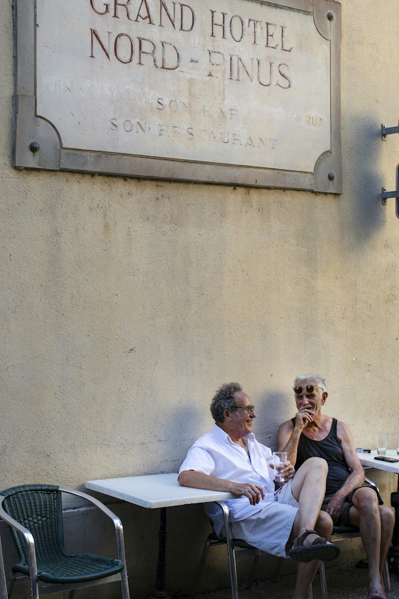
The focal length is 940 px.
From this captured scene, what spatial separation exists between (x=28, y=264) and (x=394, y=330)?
3057 mm

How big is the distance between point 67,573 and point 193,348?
1808 millimetres

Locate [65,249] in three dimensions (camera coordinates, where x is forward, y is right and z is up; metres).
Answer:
(5.39, -0.76, 0.28)

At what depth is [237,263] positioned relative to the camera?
20.2 feet

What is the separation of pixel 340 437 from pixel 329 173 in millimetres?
1856

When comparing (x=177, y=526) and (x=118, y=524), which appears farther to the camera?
(x=177, y=526)

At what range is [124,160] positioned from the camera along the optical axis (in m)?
5.61

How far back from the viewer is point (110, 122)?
5.57 metres

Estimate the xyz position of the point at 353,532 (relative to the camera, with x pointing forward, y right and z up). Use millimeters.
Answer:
(5740, 939, -1425)

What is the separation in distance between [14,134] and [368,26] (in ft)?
10.1

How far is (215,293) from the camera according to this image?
604cm

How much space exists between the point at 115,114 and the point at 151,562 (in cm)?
268

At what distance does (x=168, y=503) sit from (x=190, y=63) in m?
2.76

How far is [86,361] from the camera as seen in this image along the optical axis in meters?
5.45

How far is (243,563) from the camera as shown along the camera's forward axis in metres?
6.13

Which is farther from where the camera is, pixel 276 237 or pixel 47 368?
pixel 276 237

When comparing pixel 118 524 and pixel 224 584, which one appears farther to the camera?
pixel 224 584

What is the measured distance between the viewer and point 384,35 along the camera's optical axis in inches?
279

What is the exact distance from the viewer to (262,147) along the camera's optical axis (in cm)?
627

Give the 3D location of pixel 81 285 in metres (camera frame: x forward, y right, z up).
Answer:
(5.44, -0.68, 0.08)

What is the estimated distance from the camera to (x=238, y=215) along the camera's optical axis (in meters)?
6.17
